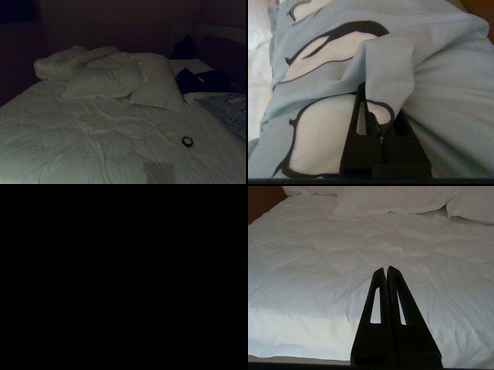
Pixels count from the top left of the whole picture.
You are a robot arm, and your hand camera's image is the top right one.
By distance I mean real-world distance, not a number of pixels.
Euclidean the spot at (262, 14)–the spot at (249, 113): 29.3 centimeters
farther target (the spot at (257, 13), the spot at (249, 113)): the spot at (257, 13)
estimated 3D distance, the spot at (257, 13) to the spot at (258, 39): 7.2 centimeters
the spot at (258, 39) camera range: 47.3 centimeters
camera-to-spot at (253, 72) distance: 44.7 centimeters
